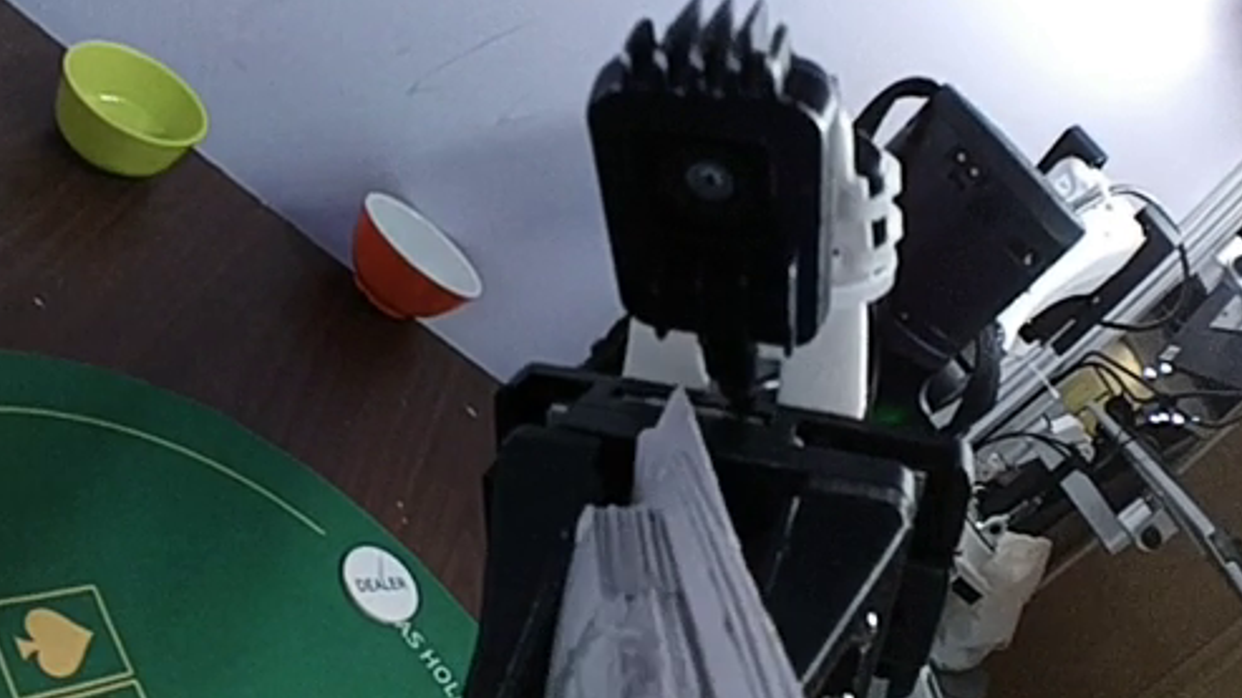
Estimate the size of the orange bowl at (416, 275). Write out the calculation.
Actual size ≈ 9.6 cm
Edges: (359, 219), (450, 310)
Size in pixels = sqrt((450 - 359)^2 + (310 - 219)^2) = 129 px
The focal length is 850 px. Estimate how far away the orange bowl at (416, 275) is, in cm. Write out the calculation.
Distance = focal length * actual size / size in pixels = 850 * 9.6 / 129 = 63.3 cm
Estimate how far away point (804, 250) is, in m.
0.129
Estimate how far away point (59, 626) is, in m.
0.282
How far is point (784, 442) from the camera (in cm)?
16.1
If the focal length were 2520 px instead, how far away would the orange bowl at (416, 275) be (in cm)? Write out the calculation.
Distance = focal length * actual size / size in pixels = 2520 * 9.6 / 129 = 187.5 cm
